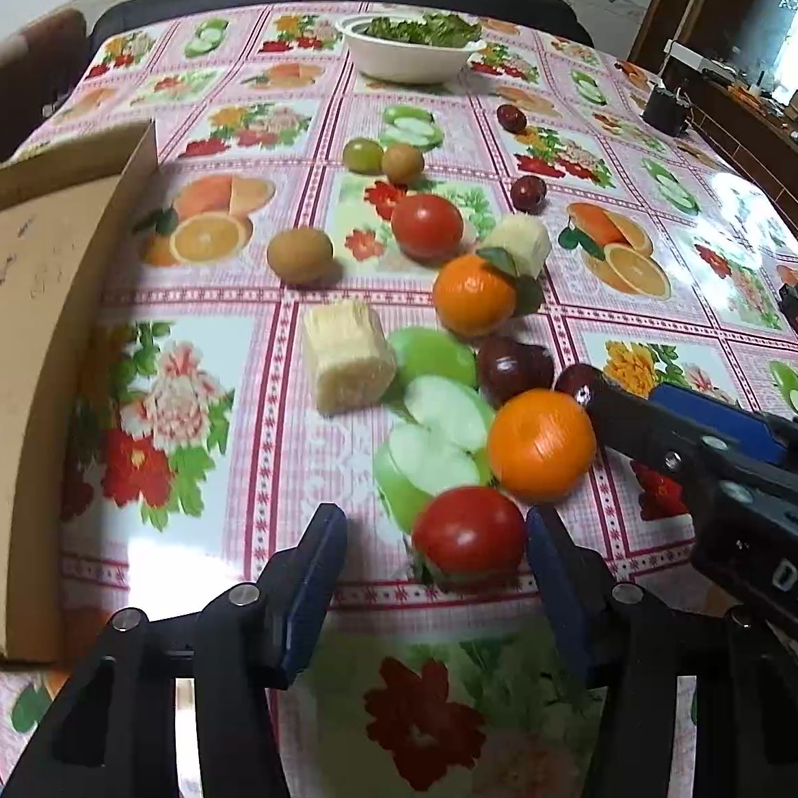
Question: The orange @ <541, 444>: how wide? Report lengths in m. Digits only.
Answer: 0.035

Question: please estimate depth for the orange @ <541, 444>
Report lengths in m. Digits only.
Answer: 0.124

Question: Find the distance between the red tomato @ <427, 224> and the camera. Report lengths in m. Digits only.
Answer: 0.178

